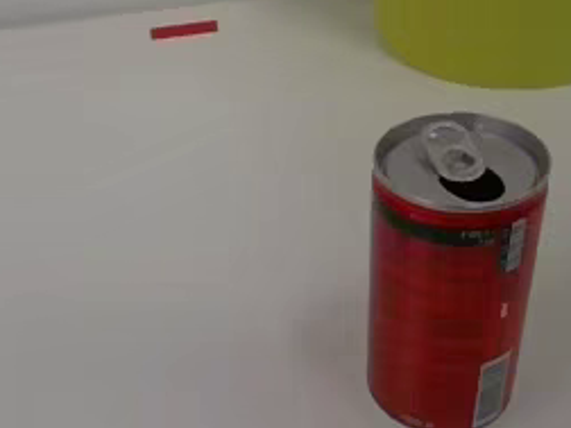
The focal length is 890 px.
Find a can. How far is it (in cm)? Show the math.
Location: (456, 275)
Opposite edges: (370, 270), (531, 276)
Apparent span = sqrt((531 - 370)^2 + (276 - 270)^2) = 161 px
True span: about 4.9 cm
Depth = focal length * true span / apparent span = 890 * 4.9 / 161 = 27.1 cm
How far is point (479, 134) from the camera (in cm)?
27.9
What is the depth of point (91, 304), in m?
0.386
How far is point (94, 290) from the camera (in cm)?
39.5
